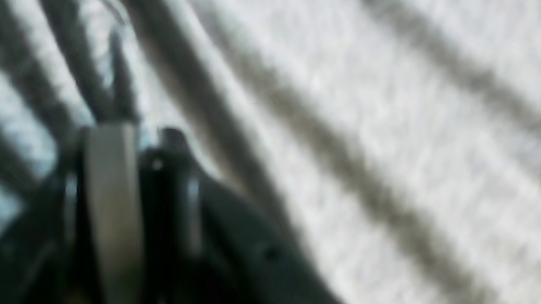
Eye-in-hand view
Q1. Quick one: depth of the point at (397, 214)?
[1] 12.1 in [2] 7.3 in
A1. [2] 7.3 in

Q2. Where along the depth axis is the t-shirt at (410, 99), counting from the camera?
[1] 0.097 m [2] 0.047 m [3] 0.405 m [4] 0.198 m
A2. [4] 0.198 m

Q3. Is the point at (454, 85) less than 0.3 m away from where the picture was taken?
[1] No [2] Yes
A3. [2] Yes

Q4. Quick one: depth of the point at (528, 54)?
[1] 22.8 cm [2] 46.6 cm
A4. [1] 22.8 cm

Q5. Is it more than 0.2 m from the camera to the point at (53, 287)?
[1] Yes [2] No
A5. [2] No

